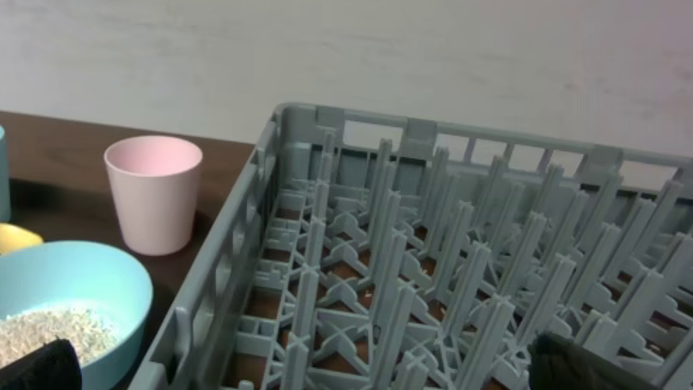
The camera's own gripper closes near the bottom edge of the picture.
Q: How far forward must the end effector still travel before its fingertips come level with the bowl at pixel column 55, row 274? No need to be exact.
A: The bowl at pixel column 55, row 274: 195 mm.
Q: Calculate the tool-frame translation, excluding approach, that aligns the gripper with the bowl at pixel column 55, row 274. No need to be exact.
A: Move 166 mm left and 100 mm down.
